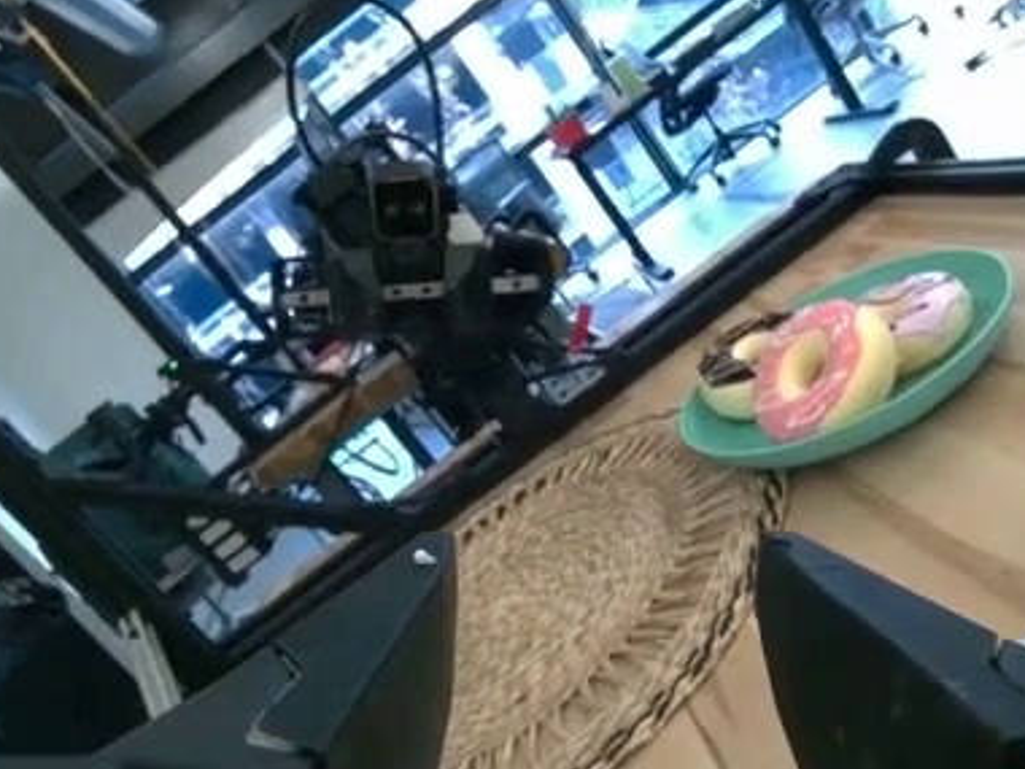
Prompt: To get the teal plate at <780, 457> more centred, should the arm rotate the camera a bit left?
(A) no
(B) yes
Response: (A)

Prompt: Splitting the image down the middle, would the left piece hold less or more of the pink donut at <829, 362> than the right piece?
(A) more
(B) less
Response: (B)

